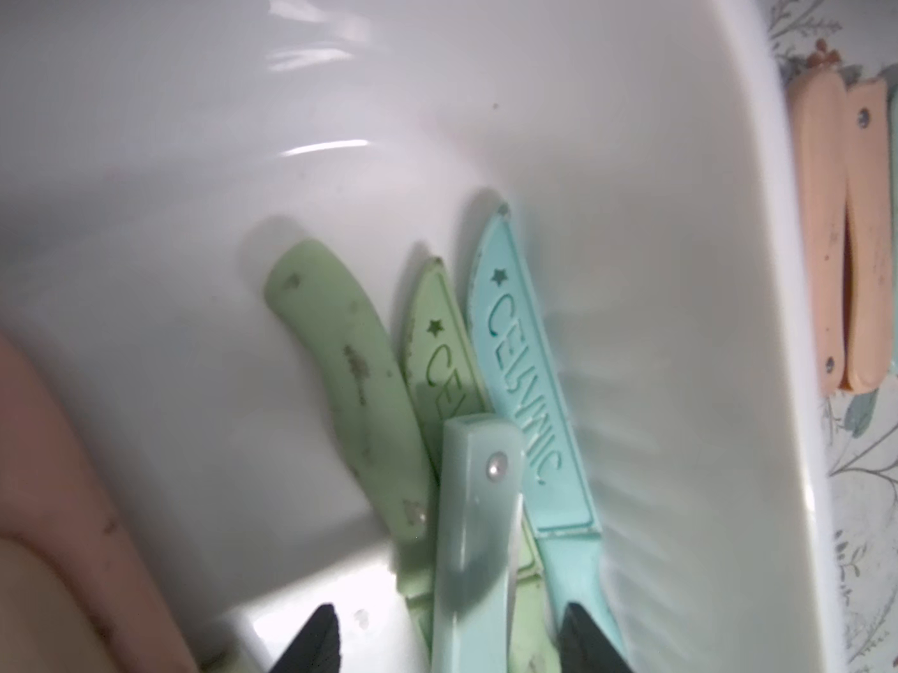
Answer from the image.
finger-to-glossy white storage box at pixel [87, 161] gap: 0.11 m
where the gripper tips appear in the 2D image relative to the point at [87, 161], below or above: below
